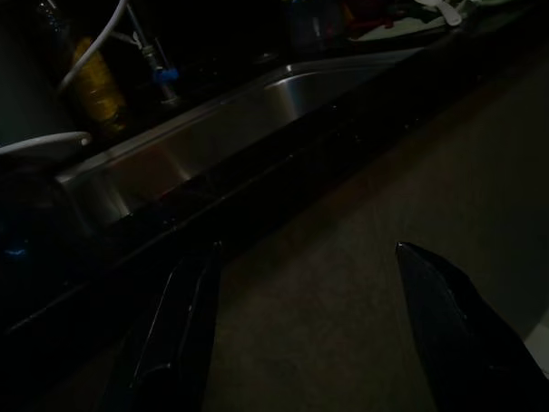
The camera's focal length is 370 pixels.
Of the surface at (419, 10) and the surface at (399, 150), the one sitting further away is the surface at (419, 10).
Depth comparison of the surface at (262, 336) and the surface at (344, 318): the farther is the surface at (344, 318).
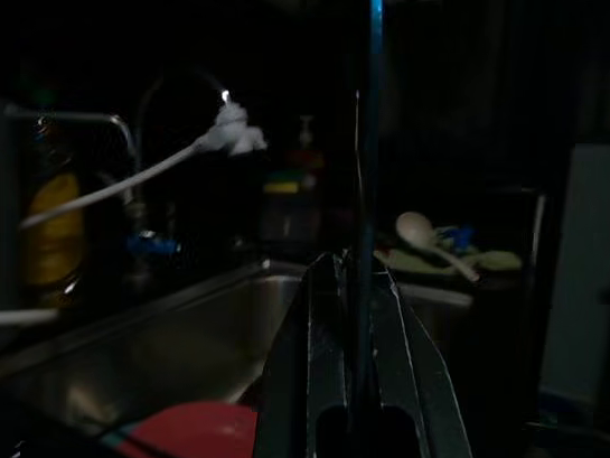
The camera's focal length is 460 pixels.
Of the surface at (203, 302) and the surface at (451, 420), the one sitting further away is the surface at (203, 302).
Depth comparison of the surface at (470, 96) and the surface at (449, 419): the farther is the surface at (470, 96).
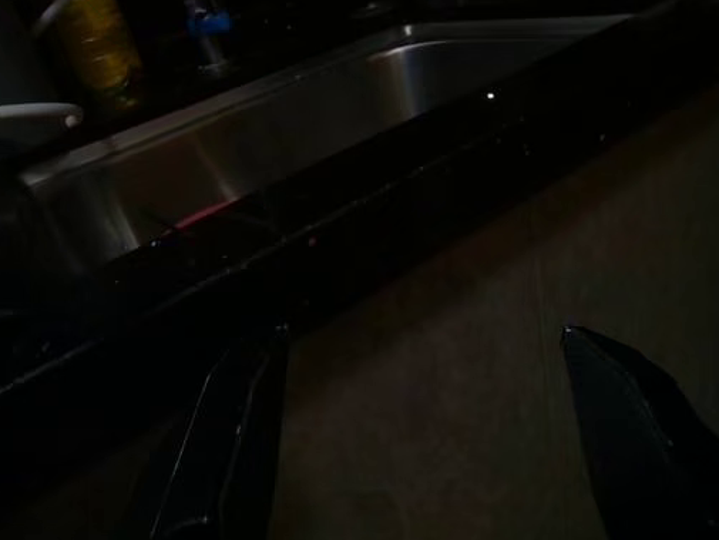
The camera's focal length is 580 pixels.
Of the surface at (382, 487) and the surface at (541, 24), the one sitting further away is the surface at (541, 24).
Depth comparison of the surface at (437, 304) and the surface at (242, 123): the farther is the surface at (242, 123).
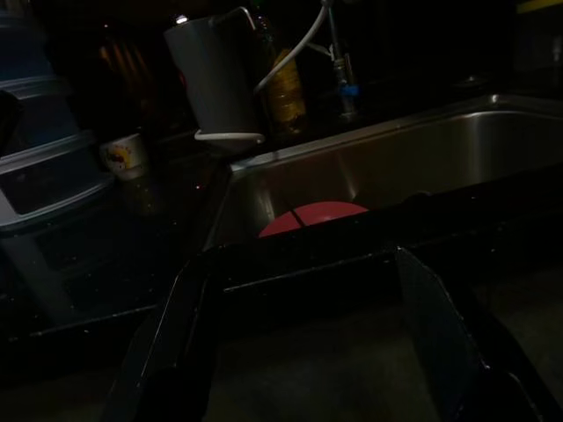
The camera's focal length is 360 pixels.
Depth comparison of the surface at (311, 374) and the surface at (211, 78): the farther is the surface at (211, 78).
